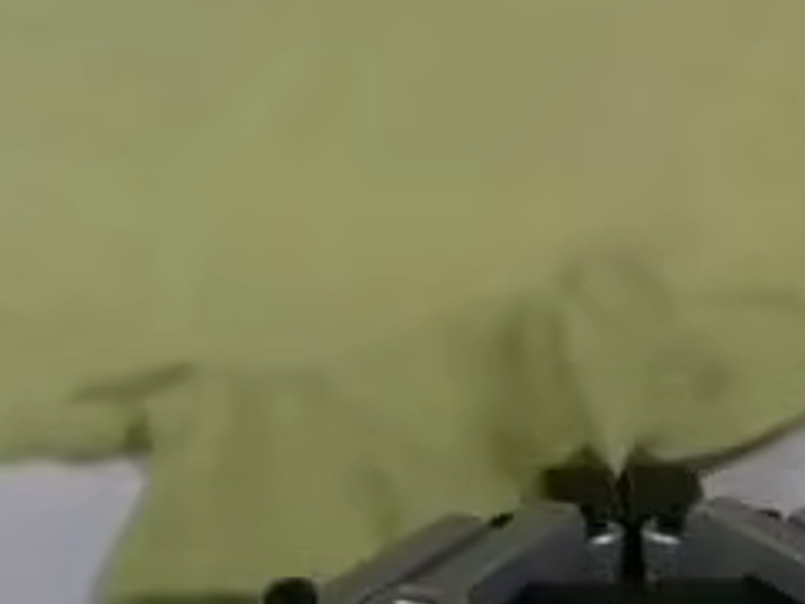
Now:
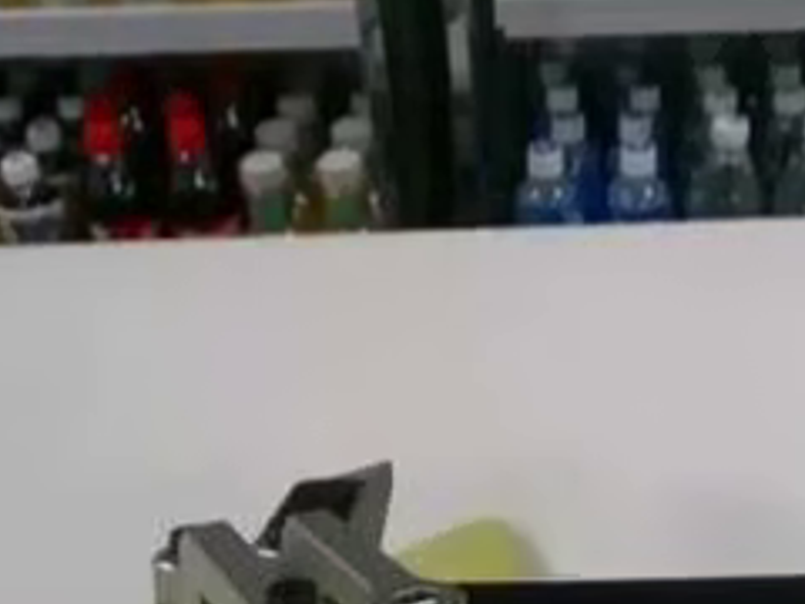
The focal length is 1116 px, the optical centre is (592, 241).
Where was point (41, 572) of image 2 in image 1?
[186, 29]
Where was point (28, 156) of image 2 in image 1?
out of view
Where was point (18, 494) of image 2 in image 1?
[168, 4]
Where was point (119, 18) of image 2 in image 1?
out of view
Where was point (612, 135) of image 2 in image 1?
out of view
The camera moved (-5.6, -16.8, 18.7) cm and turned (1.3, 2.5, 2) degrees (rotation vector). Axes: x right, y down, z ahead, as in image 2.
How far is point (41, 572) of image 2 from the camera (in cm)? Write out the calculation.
Same point in image 1: (186, 29)
Lens distortion: small
Without the rotation = (186, 29) rotated by (-1.3, -2.5, -2) degrees = (125, 67)
Shift in y = 67 - 572 = -505 px
Pixels from centre = 67 - 241 = -174 px
Depth = (focal length * move down - pixels from centre * move ahead) / shift = (1116 * (-16.8) - (-174) * 18.7) / (-505) = (-18748.8 - (-3253.8)) / (-505) = -15495 / (-505) = 30.7 cm
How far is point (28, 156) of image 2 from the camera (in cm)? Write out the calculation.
Same point in image 1: out of view, so can't triangulate
Depth: about 101.1 cm
